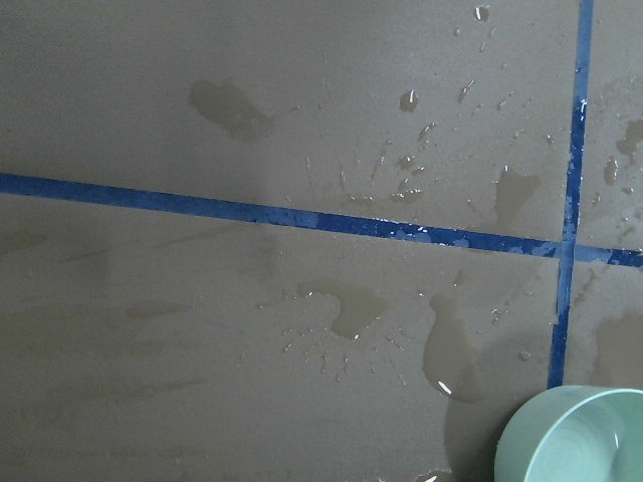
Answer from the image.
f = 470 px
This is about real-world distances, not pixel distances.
The direct distance between the point at (239,417) and the point at (203,380) works out to 3 centimeters.
The range offset of the point at (625,241) beyond the point at (239,417) is 5 centimeters.
The distance from the camera to the point at (402,392) minus the distance to the point at (60,52) comes out to 4 centimeters.
As far as I can tell, the point at (203,380) is 25 centimeters from the camera.
The distance from the point at (402,392) to the point at (387,260) is 8 centimeters.
From the lens, the point at (477,465) is about 28 centimeters away.
